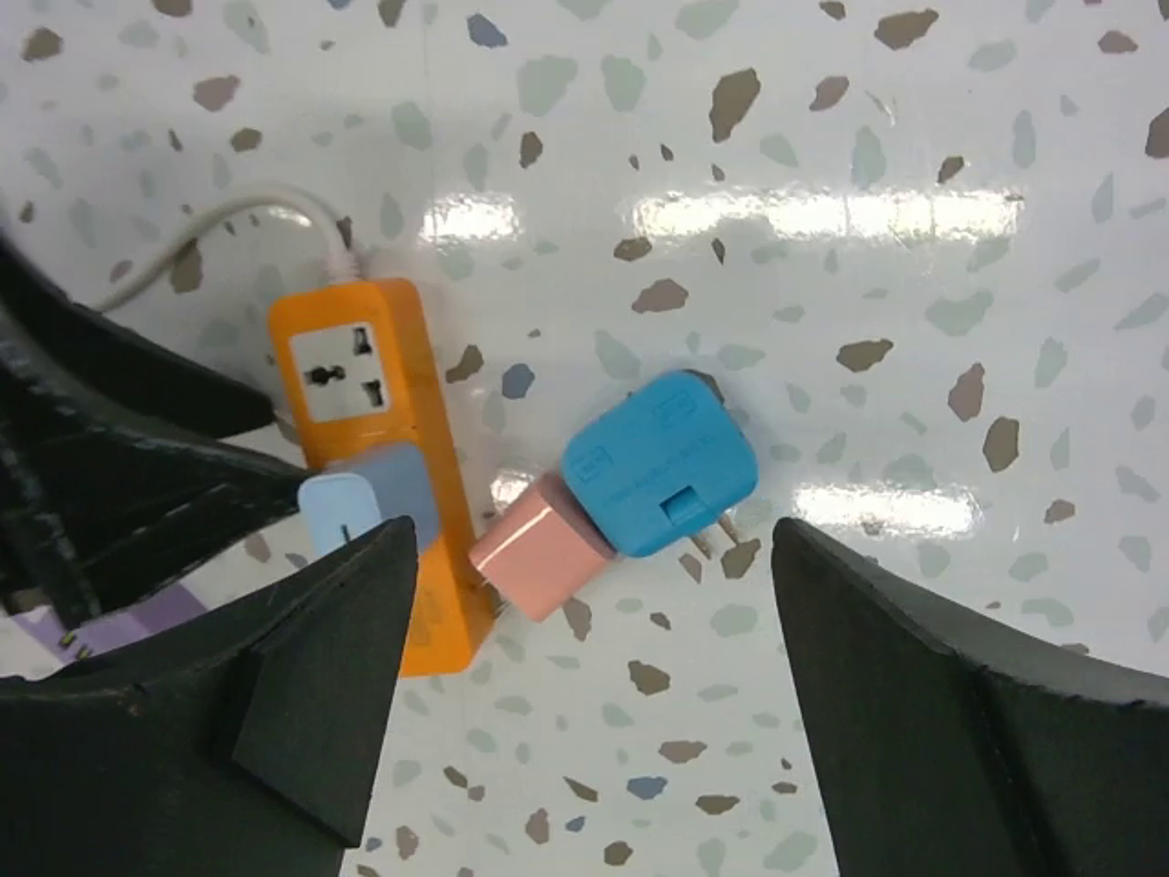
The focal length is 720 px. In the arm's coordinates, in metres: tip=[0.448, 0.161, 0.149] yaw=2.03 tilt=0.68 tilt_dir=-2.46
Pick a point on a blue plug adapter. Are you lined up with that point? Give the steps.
Blue plug adapter: pixel (660, 464)
Where the gripper would land if it went straight down: (653, 429)
Gap right in the image ≈ 0.003 m
Gap up in the image ≈ -0.014 m
Image right, in the arm's axes = (cos(yaw), sin(yaw)) = (cos(2.03), sin(2.03)) = (-0.443, 0.896)
Image up, in the arm's axes = (-sin(yaw), cos(yaw)) = (-0.896, -0.443)
Move = gap right × image right + gap up × image up = 0.003 × (-0.443, 0.896) + (-0.014) × (-0.896, -0.443) = (0.011, 0.009) m
New position = tip + move = (0.448, 0.161) + (0.011, 0.009) = (0.459, 0.170) m
Distance to move = √(0.011² + 0.009²) = 0.014 m
Lined up (within 0.02 m)? 0.014 < 0.02, so yes
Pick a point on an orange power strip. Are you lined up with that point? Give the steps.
Orange power strip: pixel (355, 357)
Where the gripper would land if it went straight down: (653, 429)
Gap right in the image ≈ -0.107 m
Gap up in the image ≈ 0.026 m
Image right, in the arm's axes = (cos(yaw), sin(yaw)) = (cos(2.03), sin(2.03)) = (-0.443, 0.896)
Image up, in the arm's axes = (-sin(yaw), cos(yaw)) = (-0.896, -0.443)
Move = gap right × image right + gap up × image up = -0.107 × (-0.443, 0.896) + 0.026 × (-0.896, -0.443) = (0.024, -0.107) m
New position = tip + move = (0.448, 0.161) + (0.024, -0.107) = (0.472, 0.054) m
Distance to move = √(0.024² + (-0.107)²) = 0.110 m
Lined up (within 0.02 m)? 0.110 ≥ 0.02, so no
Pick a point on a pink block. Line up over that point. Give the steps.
Pink block: pixel (541, 552)
Where the gripper would land if it went straight down: (653, 429)
Gap right in the image ≈ -0.040 m
Gap up in the image ≈ -0.048 m
Image right, in the arm's axes = (cos(yaw), sin(yaw)) = (cos(2.03), sin(2.03)) = (-0.443, 0.896)
Image up, in the arm's axes = (-sin(yaw), cos(yaw)) = (-0.896, -0.443)
Move = gap right × image right + gap up × image up = -0.040 × (-0.443, 0.896) + (-0.048) × (-0.896, -0.443) = (0.061, -0.015) m
New position = tip + move = (0.448, 0.161) + (0.061, -0.015) = (0.509, 0.146) m
Distance to move = √(0.061² + (-0.015)²) = 0.063 m
Lined up already (within 0.02 m)? 0.063 ≥ 0.02, so no
